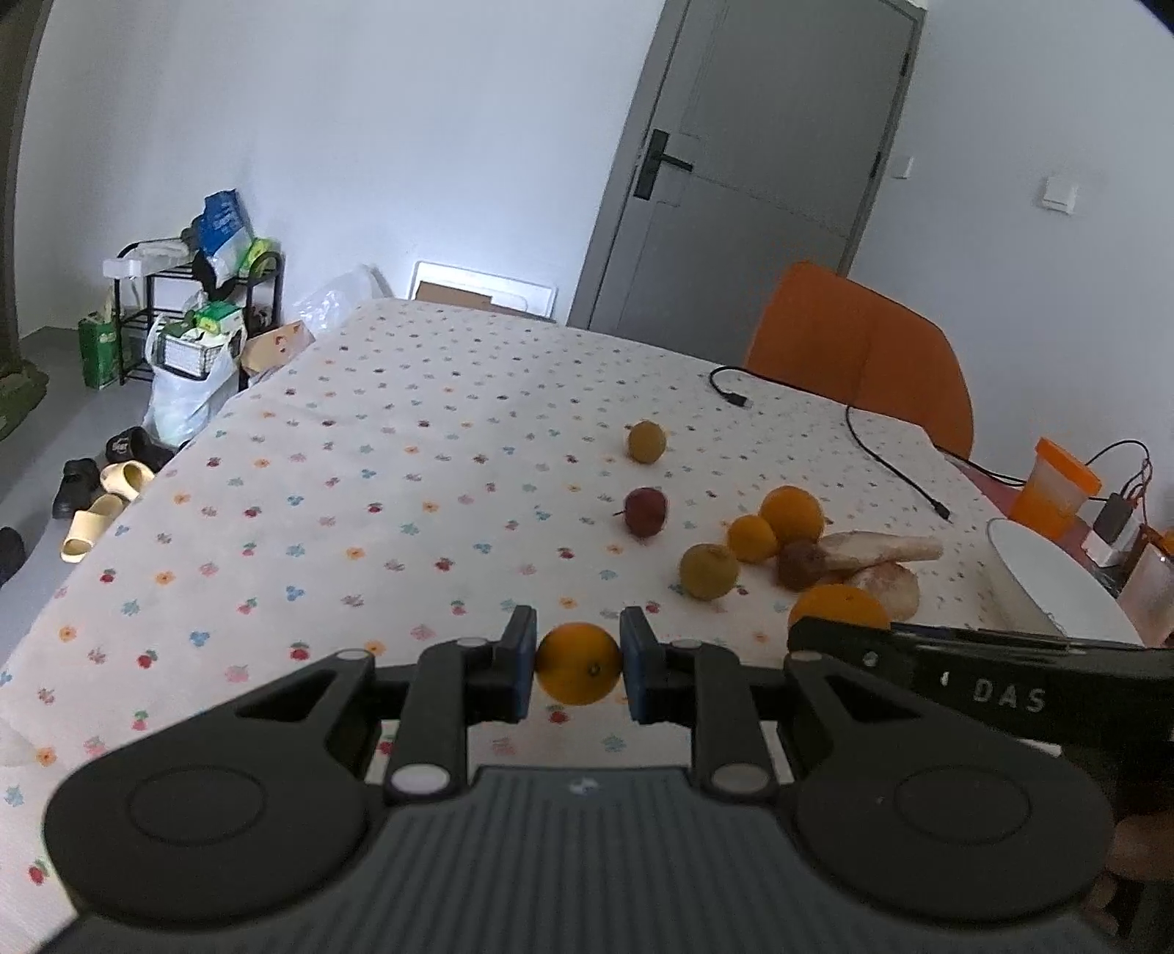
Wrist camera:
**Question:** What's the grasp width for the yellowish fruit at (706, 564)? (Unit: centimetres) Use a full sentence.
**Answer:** Width-wise, the yellowish fruit at (706, 564) comes in at 2.7 centimeters.

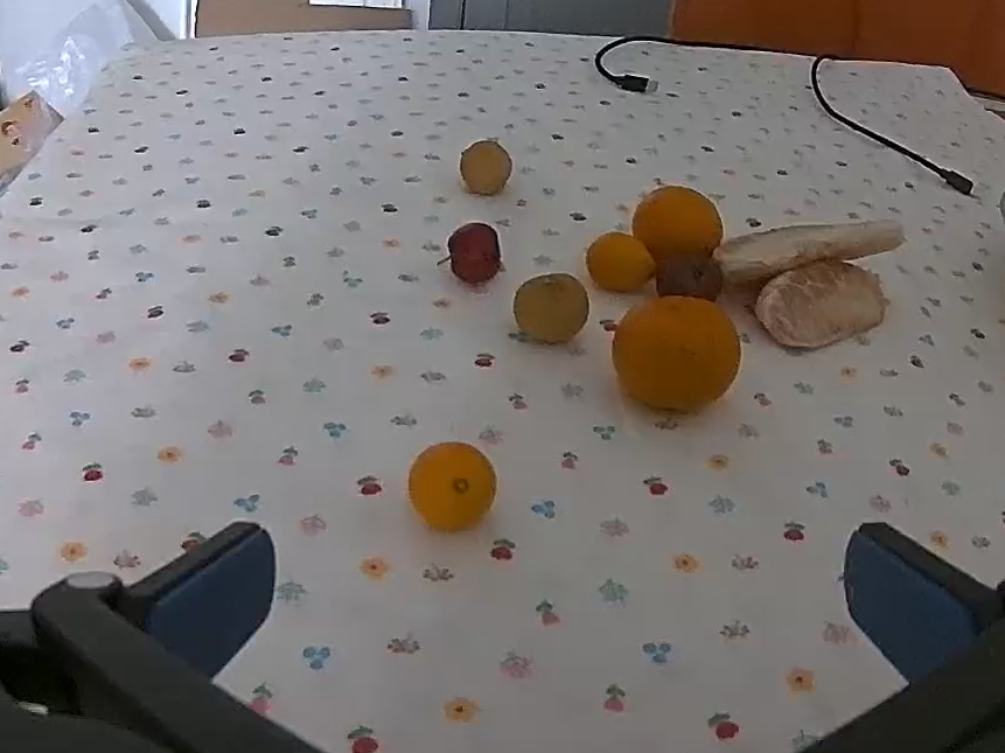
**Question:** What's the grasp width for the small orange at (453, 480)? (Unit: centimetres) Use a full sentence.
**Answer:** Width-wise, the small orange at (453, 480) comes in at 2.4 centimeters.

